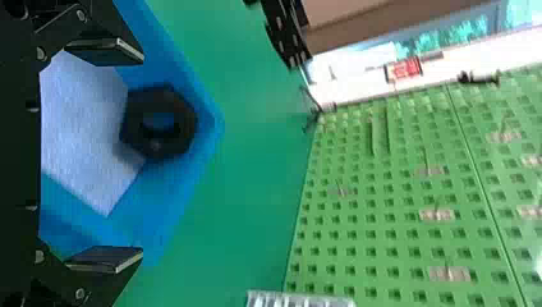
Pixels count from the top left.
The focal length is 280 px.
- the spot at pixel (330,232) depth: 78.7 centimetres
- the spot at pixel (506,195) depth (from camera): 65.5 centimetres
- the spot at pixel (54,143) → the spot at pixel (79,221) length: 12.6 centimetres
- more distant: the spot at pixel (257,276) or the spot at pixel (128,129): the spot at pixel (257,276)
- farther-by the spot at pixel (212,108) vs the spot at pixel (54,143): 10.3 centimetres
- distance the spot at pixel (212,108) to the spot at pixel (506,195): 71.7 centimetres
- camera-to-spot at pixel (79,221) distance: 22.4 centimetres
